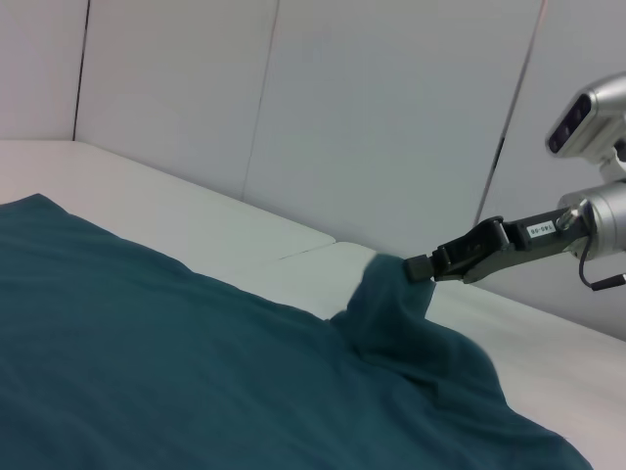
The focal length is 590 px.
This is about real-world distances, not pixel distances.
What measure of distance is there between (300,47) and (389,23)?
14.4 cm

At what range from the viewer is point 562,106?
767mm

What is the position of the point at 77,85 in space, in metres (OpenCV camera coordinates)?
(-0.427, -0.287, 1.122)

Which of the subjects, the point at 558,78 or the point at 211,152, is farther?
the point at 211,152

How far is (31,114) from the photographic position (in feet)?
3.454

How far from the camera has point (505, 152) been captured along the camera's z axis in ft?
2.647

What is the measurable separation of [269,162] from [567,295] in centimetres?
48.7

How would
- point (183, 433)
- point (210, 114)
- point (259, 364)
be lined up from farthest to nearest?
point (210, 114), point (259, 364), point (183, 433)

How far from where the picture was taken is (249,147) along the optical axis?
0.988 metres

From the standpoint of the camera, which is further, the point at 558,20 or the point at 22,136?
the point at 22,136

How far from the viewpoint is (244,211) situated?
37.12 inches

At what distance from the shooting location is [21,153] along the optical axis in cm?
95.6

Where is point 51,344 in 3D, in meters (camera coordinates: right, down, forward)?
(-0.184, 0.076, 0.434)

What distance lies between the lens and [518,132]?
0.795 m

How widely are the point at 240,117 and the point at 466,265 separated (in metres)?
0.572

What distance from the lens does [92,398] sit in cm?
38.3

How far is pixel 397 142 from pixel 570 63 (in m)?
0.243
